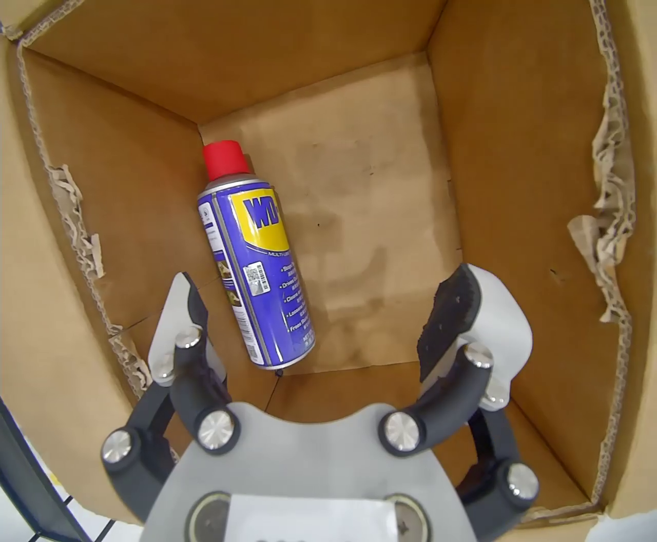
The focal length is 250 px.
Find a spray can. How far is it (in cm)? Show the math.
Location: (255, 267)
Edges: (216, 142), (291, 365)
Size in the image = √((291 − 216)² + (365 − 142)²) = 235 px
Real size ≈ 19.7 cm
Distance from the camera = focal length × real size / size in the image = 250 × 19.7 / 235 = 21.0 cm
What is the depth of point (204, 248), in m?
0.202
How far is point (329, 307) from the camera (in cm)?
25.9
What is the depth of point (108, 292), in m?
0.122
